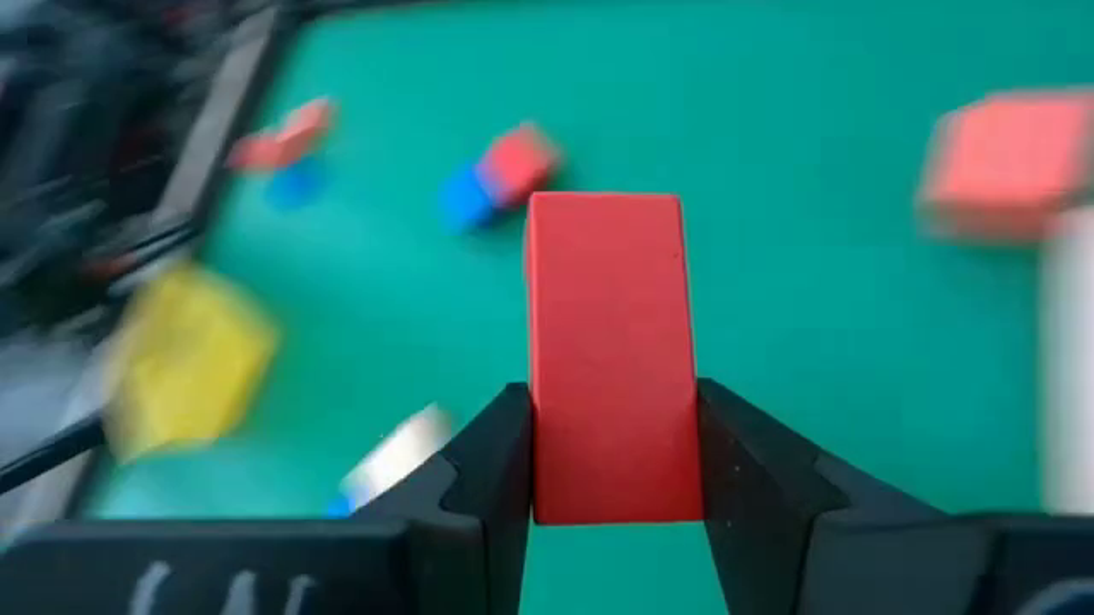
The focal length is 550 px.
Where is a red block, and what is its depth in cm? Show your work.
Pixel: (612, 361)
Endpoints: (609, 193), (618, 521)
Size in pixels = √((618 − 609)² + (521 − 193)²) = 328 px
Physical size ≈ 5.7 cm
Depth = focal length × physical size / size in pixels = 550 × 5.7 / 328 = 9.6 cm
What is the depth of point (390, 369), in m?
0.357
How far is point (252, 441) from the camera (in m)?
0.440
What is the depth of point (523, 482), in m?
0.085
